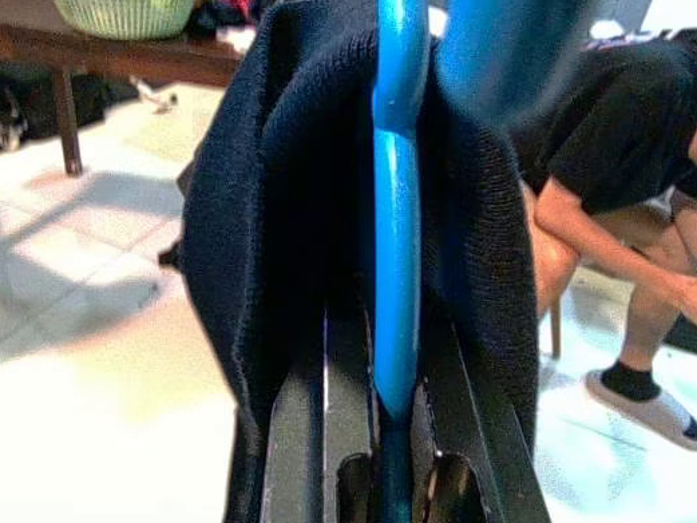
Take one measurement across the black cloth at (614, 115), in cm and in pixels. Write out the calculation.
Physical span ≈ 25.4 cm
Edges: (605, 48), (627, 205)
Apparent span = √((627 − 605)² + (205 − 48)²) = 159 px
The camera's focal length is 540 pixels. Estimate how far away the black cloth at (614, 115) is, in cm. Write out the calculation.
Depth = focal length × physical span / apparent span = 540 × 25.4 / 159 = 86.3 cm
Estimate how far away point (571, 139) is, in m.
0.857
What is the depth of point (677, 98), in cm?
79.3
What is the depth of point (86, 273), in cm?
136.4
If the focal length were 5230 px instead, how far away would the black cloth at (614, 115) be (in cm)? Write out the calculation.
Depth = focal length × physical span / apparent span = 5230 × 25.4 / 159 = 835.5 cm
